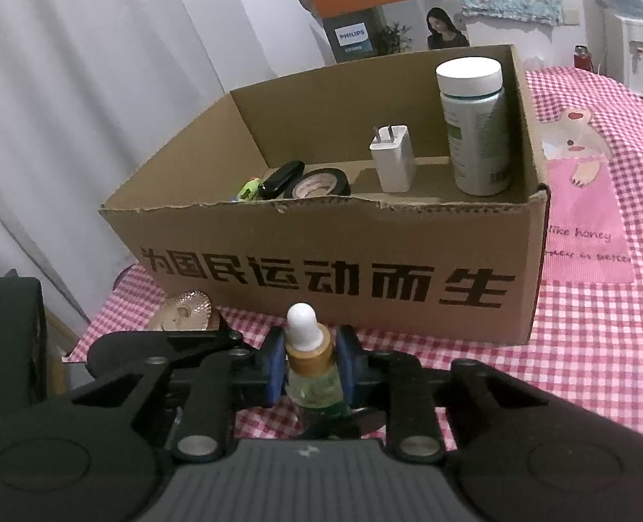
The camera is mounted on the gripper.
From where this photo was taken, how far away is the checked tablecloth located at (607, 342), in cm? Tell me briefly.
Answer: In camera coordinates, the checked tablecloth located at (607, 342) has a depth of 17.7 centimeters.
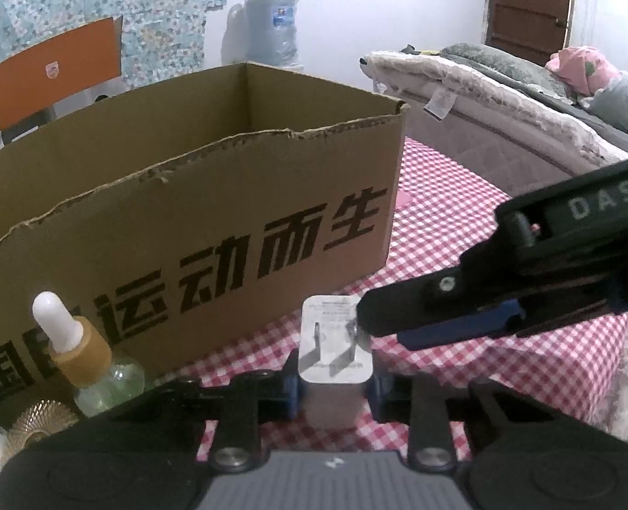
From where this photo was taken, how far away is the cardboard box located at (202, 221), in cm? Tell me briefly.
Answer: In camera coordinates, the cardboard box located at (202, 221) has a depth of 13.3 centimeters.
